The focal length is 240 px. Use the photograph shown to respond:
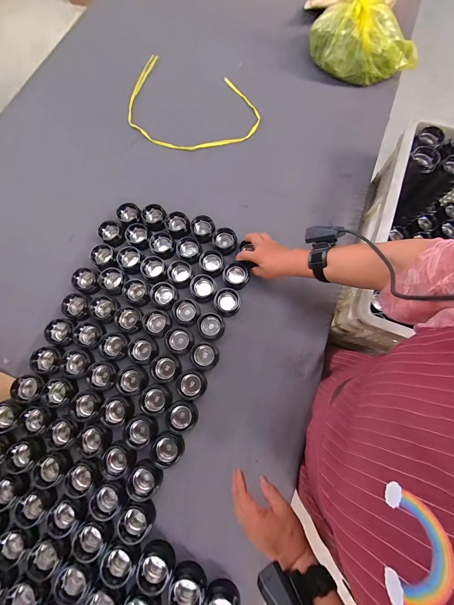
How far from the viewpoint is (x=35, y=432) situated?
525 mm

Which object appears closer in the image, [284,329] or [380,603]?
[380,603]

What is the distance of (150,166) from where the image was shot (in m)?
0.79

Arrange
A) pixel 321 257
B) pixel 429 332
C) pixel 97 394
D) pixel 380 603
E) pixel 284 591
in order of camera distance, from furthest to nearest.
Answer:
pixel 97 394, pixel 321 257, pixel 284 591, pixel 429 332, pixel 380 603

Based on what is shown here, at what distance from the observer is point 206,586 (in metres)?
0.45

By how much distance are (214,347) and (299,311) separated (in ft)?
0.76

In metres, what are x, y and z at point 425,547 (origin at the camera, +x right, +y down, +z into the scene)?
(0.125, 0.154, 0.151)

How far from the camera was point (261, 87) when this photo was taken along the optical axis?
93.2 centimetres

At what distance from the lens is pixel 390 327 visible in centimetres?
45.2

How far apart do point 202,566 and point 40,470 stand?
1.251ft

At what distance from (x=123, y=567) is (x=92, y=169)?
3.253ft

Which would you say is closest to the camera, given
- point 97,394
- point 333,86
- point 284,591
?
point 284,591

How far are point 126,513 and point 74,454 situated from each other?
6.60 inches

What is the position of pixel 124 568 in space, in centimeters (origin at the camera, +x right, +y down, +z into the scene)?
(-19.6, 50.8, 45.9)

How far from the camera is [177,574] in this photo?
1.491 feet

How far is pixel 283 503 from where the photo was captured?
37.1 cm

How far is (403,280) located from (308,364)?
0.956ft

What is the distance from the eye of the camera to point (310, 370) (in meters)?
0.56

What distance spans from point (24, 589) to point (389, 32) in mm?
1589

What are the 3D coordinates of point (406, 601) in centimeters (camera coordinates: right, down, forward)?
(10.8, 18.0, 14.4)

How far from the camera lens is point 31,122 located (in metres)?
0.64

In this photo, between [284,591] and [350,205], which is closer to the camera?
[284,591]

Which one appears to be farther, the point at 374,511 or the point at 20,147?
the point at 20,147
